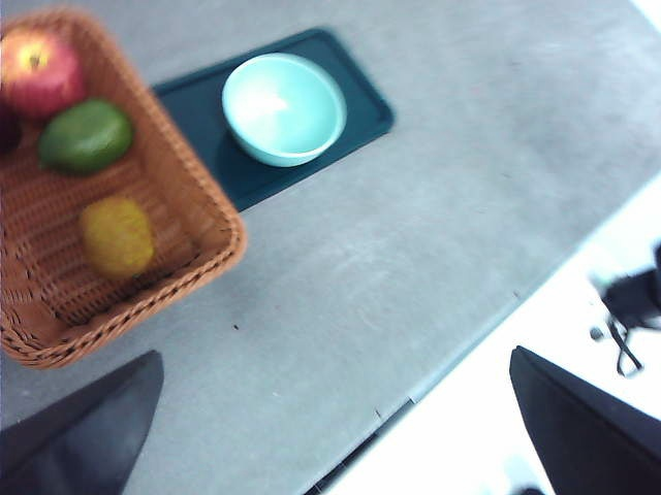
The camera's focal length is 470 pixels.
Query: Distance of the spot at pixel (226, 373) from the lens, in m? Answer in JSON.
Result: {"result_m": 0.421}
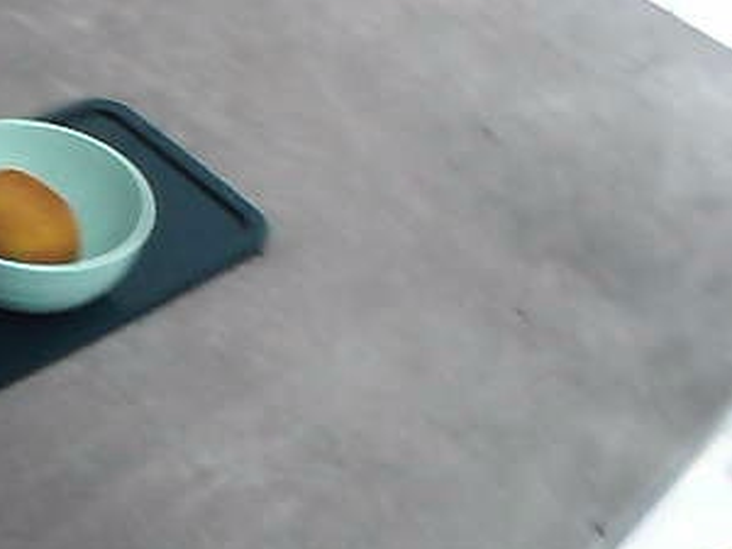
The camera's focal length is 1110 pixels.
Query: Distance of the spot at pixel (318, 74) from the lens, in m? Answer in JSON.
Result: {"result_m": 0.834}
